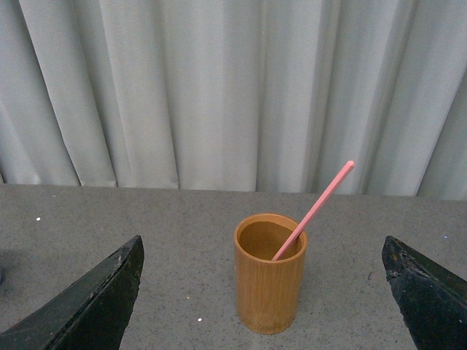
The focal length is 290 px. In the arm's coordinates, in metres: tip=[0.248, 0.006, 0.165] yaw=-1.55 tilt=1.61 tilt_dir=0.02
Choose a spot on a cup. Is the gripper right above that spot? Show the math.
Cup: pixel (268, 284)
Spot straight below the gripper: below the image
Error right in the image ≈ 0.022 m
Error up in the image ≈ 0.144 m
Image right, in the arm's axes = (cos(yaw), sin(yaw)) = (cos(-1.55), sin(-1.55)) = (0.021, -1.000)
Image up, in the arm's axes = (-sin(yaw), cos(yaw)) = (1.000, 0.021)
Move = error right × image right + error up × image up = 0.022 × (0.021, -1.000) + 0.144 × (1.000, 0.021) = (0.144, -0.019) m
Target = tip + move = (0.248, 0.006) + (0.144, -0.019) = (0.392, -0.013) m
Length of the move = √(0.144² + (-0.019)²) = 0.145 m
Lined up (within 0.02 m)? 0.145 ≥ 0.02, so no
